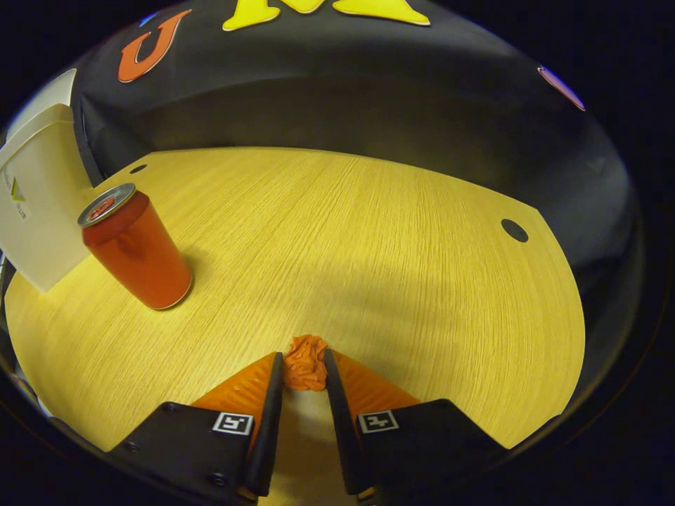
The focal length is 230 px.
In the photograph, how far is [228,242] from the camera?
0.212 metres

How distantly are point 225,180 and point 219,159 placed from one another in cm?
12.3

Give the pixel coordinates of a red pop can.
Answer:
(136, 247)

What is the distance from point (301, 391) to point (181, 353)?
0.324 ft

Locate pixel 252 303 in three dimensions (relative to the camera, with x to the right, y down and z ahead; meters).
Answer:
(-0.067, 0.046, 0.166)

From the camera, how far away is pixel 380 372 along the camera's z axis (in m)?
0.136

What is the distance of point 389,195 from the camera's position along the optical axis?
0.294 m

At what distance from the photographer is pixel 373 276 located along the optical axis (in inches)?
7.67

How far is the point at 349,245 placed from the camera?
0.220m

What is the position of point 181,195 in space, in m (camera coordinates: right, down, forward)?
(-0.238, -0.107, 0.279)

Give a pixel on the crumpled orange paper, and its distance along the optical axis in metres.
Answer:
(305,361), 0.128 metres

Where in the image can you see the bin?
(37, 204)

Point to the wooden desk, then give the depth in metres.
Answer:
(359, 232), 0.235 metres

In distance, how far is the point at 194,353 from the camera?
12.8 centimetres

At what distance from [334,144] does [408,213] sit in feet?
0.748

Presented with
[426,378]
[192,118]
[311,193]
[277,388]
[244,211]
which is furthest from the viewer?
[192,118]

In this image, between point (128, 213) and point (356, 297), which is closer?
point (128, 213)

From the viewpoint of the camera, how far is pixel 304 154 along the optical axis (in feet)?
1.247

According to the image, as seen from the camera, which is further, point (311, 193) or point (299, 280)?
point (311, 193)

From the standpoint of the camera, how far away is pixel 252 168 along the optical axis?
338 millimetres

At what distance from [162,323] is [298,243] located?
0.508ft
